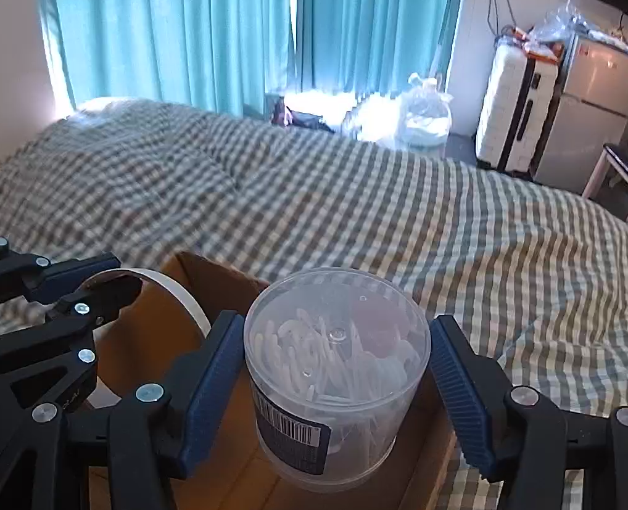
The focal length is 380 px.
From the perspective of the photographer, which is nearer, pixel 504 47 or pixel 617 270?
pixel 617 270

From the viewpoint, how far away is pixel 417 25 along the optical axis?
1.797 metres

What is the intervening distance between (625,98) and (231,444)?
78.90 inches

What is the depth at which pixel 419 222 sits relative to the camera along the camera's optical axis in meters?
0.443

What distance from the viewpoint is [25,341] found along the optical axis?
11.2 cm

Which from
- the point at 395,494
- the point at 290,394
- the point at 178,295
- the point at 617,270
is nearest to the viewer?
the point at 290,394

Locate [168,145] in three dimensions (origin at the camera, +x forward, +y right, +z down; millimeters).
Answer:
(564, -236, -171)

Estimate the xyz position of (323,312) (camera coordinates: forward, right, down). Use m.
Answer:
(0.118, 0.003, 0.018)

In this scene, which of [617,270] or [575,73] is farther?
[575,73]

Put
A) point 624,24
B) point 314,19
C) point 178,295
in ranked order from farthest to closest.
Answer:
1. point 314,19
2. point 624,24
3. point 178,295

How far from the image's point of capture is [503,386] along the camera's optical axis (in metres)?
0.078

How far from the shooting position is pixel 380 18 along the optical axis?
1834 millimetres

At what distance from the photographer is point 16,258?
14.8cm

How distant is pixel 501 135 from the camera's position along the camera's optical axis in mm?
1590

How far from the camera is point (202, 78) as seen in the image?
136.1 centimetres

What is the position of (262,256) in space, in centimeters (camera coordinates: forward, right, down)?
(41.4, -5.6, 0.2)

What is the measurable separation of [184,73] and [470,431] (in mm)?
1459

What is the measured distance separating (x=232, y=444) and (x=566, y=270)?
15.66 inches

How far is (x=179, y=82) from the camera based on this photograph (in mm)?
1238

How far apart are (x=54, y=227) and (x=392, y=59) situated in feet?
6.834

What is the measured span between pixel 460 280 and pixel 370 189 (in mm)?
178

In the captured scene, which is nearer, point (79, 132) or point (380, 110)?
point (79, 132)
